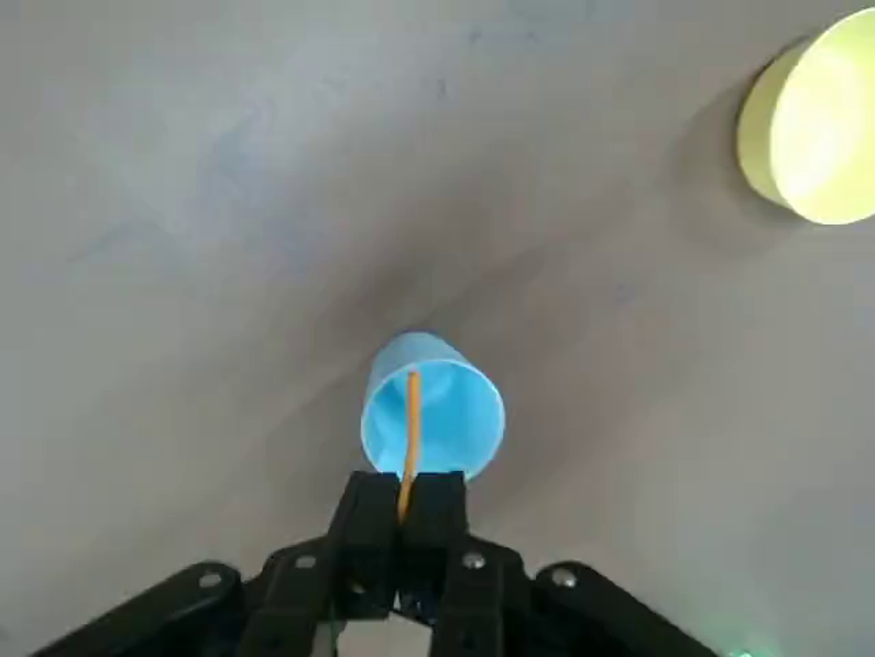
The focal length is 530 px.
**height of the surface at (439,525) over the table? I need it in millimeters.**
~228 mm

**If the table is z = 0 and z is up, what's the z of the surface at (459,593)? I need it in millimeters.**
~256 mm

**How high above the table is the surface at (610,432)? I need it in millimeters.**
~0 mm

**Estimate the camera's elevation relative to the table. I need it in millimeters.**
~325 mm

